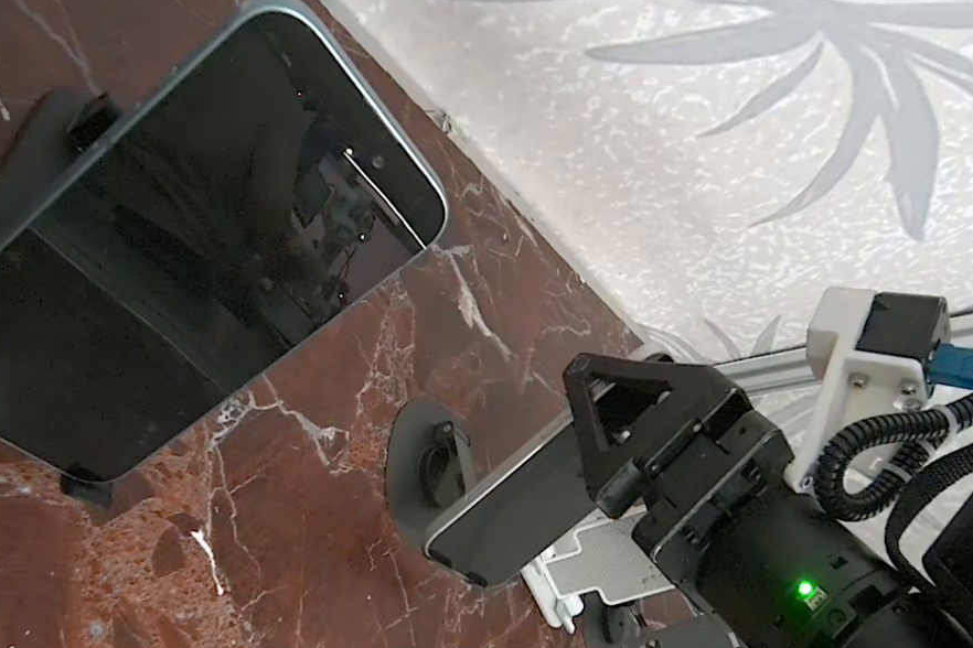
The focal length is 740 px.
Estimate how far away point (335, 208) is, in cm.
19.2
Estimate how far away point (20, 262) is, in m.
0.185
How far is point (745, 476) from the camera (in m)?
0.272
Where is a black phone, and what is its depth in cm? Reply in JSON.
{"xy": [252, 197], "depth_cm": 18.6}
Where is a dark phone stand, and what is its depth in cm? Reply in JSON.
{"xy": [75, 115], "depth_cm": 26.6}
